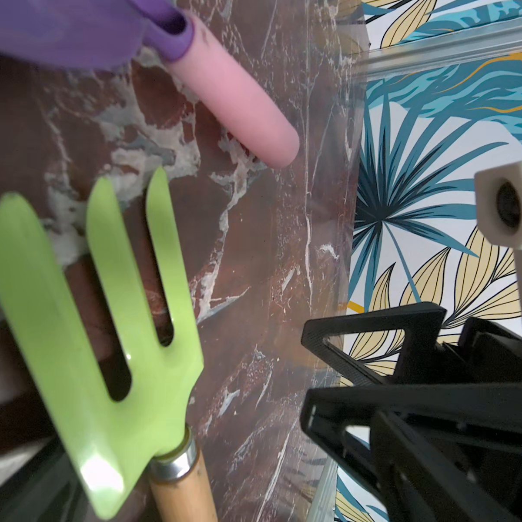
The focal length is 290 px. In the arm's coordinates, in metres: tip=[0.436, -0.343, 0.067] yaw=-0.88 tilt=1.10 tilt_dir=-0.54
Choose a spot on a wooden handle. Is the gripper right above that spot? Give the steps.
Wooden handle: at (182, 497)
Going straight down, the gripper lands at: (167, 399)
Gap right in the image ≈ 0.002 m
Gap up in the image ≈ -0.041 m
Image right, in the arm's axes = (cos(yaw), sin(yaw)) = (cos(-0.88), sin(-0.88)) = (0.637, -0.771)
Image up, in the arm's axes = (-sin(yaw), cos(yaw)) = (0.771, 0.637)
Move = gap right * image right + gap up * image up = 0.002 * (0.637, -0.771) + (-0.041) * (0.771, 0.637) = (-0.030, -0.028) m
Goal = tip + move = (0.436, -0.343) + (-0.030, -0.028) = (0.406, -0.371) m
Distance to move = sqrt((-0.030)^2 + (-0.028)^2) = 0.041 m
Lined up (within 0.02 m)? 0.041 >= 0.02, so no
